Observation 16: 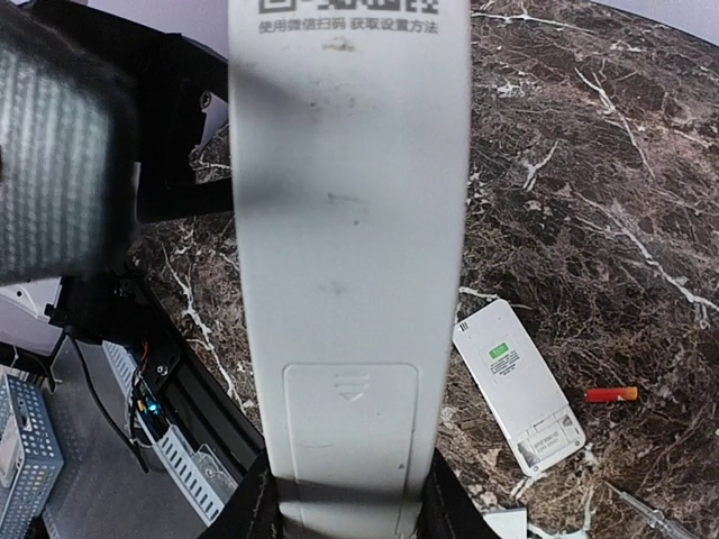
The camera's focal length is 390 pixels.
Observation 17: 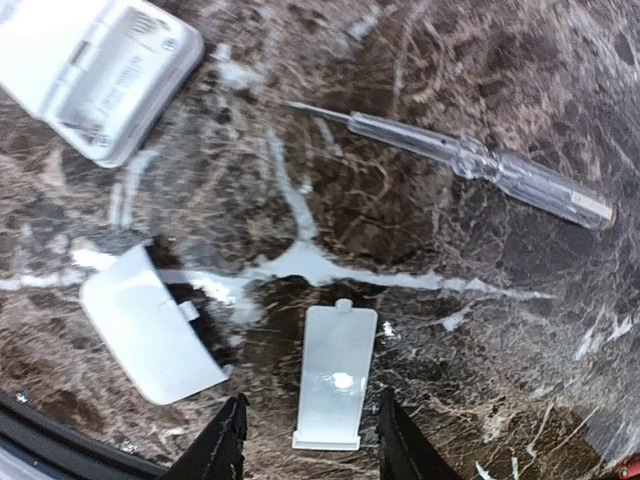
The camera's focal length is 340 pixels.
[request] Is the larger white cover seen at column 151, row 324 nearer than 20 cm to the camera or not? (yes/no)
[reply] Yes.
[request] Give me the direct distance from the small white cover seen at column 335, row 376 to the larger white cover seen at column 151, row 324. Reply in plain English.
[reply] A string stretched from the small white cover seen at column 335, row 376 to the larger white cover seen at column 151, row 324 would measure 6.7 cm.
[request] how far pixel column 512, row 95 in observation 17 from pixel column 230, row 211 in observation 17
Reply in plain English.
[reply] Pixel column 230, row 211 in observation 17 lies at a distance from pixel column 512, row 95 in observation 17 of about 10.8 cm.
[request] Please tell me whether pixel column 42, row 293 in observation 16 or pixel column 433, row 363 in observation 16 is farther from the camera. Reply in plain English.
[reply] From the camera's viewpoint, the farther of pixel column 42, row 293 in observation 16 and pixel column 433, row 363 in observation 16 is pixel column 42, row 293 in observation 16.
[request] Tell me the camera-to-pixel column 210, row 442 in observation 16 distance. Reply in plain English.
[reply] Pixel column 210, row 442 in observation 16 is at a depth of 36.6 cm.
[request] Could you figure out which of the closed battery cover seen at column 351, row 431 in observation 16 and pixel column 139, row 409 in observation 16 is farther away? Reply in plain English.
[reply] Looking at the closed battery cover seen at column 351, row 431 in observation 16 and pixel column 139, row 409 in observation 16, the one further back is pixel column 139, row 409 in observation 16.
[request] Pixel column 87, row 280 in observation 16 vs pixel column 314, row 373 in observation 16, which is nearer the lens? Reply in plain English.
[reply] Depth-wise, of pixel column 87, row 280 in observation 16 and pixel column 314, row 373 in observation 16, the nearer is pixel column 314, row 373 in observation 16.
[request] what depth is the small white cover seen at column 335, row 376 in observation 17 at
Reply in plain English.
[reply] The camera sees the small white cover seen at column 335, row 376 in observation 17 at a depth of 11.6 cm.
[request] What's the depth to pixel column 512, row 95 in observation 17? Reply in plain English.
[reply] Pixel column 512, row 95 in observation 17 appears at a camera distance of 10.1 cm.
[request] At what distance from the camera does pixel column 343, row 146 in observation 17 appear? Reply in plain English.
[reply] The distance between the lens and pixel column 343, row 146 in observation 17 is 10.5 cm.
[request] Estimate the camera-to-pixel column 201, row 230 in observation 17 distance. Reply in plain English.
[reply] In camera coordinates, pixel column 201, row 230 in observation 17 has a depth of 10.9 cm.
